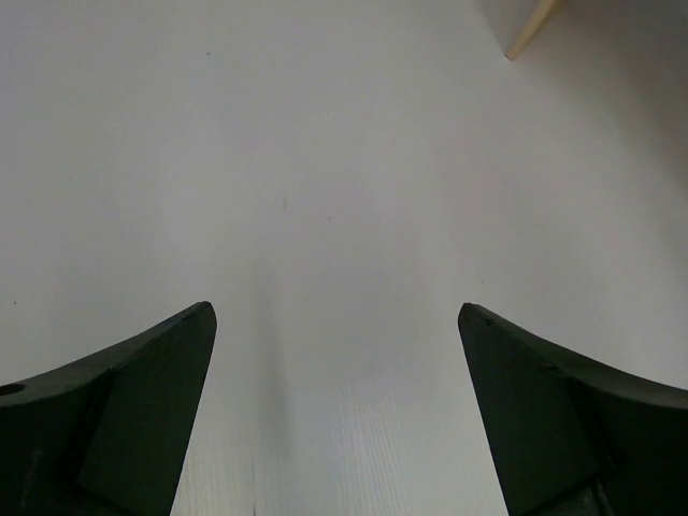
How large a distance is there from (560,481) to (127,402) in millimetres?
92

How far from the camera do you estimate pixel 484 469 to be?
1.202 feet

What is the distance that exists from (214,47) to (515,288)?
428 mm

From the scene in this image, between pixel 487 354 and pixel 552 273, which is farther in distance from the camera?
pixel 552 273

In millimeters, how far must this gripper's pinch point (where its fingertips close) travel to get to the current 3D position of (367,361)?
244

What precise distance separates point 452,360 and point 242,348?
0.636 feet

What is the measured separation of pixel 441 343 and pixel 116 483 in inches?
13.58

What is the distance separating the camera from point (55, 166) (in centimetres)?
39.4

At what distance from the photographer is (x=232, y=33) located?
0.488 m

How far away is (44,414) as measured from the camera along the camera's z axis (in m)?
0.065

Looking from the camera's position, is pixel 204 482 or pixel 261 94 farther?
pixel 261 94

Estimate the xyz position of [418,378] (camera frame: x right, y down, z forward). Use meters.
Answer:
(0.067, 0.107, 0.384)

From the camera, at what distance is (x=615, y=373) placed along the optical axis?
87 millimetres

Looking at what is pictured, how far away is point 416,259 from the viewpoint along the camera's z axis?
42.6 centimetres

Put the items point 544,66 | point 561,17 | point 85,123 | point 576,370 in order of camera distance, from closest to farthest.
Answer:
point 576,370
point 85,123
point 544,66
point 561,17

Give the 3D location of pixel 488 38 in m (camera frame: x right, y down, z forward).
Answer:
(0.194, -0.304, 0.563)

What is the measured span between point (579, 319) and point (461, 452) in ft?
0.627

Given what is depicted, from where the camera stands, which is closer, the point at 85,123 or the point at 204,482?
the point at 204,482

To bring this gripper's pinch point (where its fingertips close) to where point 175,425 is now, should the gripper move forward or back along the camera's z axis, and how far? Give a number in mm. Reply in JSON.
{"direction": "back", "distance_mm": 35}

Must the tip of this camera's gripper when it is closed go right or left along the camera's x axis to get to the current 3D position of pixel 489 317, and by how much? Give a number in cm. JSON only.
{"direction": "right", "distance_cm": 4.6}

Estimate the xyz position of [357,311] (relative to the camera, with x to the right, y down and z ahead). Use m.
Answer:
(0.011, 0.046, 0.396)

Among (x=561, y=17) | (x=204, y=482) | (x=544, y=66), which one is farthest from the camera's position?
(x=561, y=17)

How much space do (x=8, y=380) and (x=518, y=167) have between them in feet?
1.769

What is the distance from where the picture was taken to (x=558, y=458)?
85 mm

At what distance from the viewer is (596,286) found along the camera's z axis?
1.488ft

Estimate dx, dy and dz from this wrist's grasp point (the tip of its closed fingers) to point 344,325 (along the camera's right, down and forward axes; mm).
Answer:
(1, 39, 240)

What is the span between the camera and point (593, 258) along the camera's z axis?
18.33 inches
